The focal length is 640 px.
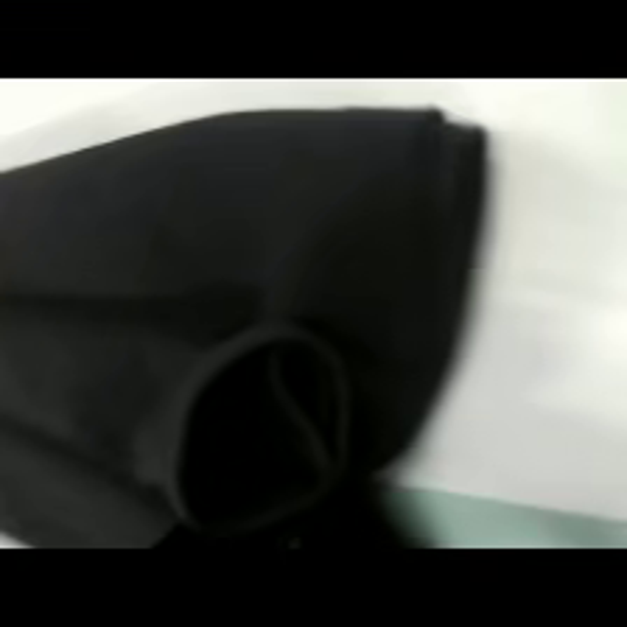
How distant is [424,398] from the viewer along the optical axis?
155mm

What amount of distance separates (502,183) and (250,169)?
0.201ft

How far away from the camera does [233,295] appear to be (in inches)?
6.59

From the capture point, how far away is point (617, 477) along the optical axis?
134 millimetres

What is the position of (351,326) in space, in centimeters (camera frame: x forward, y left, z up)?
(15.3, -1.9, 0.5)

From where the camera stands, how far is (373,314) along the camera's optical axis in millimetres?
150

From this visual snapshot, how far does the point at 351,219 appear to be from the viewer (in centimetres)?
14.7

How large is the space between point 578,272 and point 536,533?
0.064 m

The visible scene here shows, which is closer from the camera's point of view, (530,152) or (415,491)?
(530,152)

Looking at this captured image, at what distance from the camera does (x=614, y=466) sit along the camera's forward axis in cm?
13.3

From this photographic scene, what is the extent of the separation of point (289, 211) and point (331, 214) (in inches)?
0.46

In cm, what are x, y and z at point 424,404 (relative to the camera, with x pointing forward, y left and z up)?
(15.6, -3.7, -1.4)

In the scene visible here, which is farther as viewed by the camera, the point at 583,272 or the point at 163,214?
the point at 163,214

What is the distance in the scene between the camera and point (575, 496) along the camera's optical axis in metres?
0.141

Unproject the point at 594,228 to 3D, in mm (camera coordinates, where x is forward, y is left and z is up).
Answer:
(119, -59, 22)

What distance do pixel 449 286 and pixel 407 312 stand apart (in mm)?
11

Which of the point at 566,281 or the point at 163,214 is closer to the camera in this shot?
the point at 566,281

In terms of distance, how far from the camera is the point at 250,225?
0.161 metres

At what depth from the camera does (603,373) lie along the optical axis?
128 millimetres

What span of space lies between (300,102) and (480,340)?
69 millimetres
